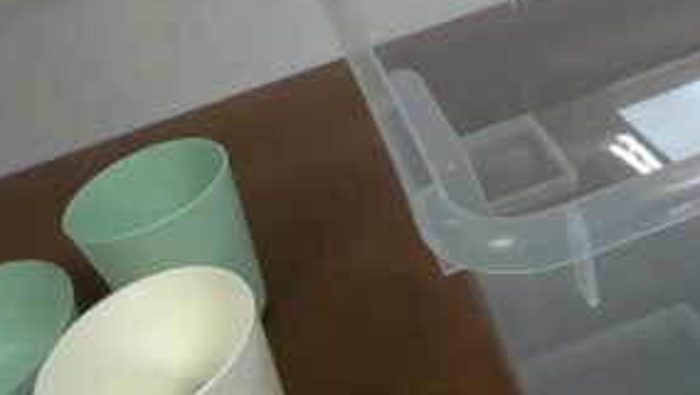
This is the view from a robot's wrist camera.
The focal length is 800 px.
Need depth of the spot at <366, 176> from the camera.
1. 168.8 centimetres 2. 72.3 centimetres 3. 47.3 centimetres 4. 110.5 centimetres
3

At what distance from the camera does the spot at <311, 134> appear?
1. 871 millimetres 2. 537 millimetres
2

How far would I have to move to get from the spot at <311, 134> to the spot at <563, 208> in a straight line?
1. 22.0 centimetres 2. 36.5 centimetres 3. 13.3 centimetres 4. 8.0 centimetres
2

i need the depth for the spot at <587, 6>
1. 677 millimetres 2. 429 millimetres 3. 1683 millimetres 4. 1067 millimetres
2

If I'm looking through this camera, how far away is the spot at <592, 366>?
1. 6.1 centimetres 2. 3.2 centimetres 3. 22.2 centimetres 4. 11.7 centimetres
3

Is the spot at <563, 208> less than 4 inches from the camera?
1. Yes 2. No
2

